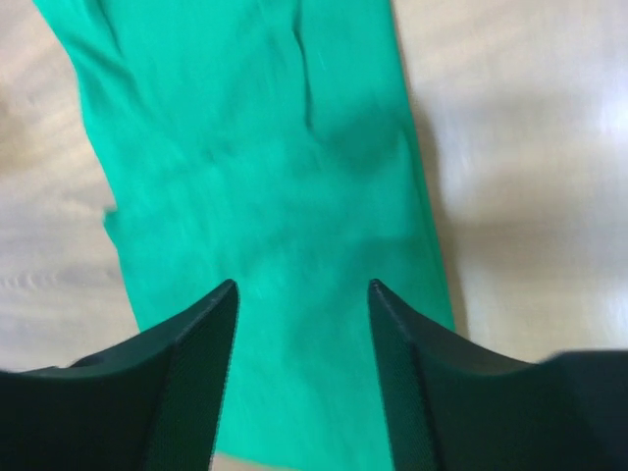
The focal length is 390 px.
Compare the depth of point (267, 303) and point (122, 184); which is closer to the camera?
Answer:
Point (267, 303).
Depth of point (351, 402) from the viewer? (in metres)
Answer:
0.225 m.
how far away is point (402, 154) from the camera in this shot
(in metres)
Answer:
0.183 m.
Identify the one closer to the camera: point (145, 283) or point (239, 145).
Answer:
Point (239, 145).
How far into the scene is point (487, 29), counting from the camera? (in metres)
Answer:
0.157 m.
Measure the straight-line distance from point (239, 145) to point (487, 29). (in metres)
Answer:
0.141 m.
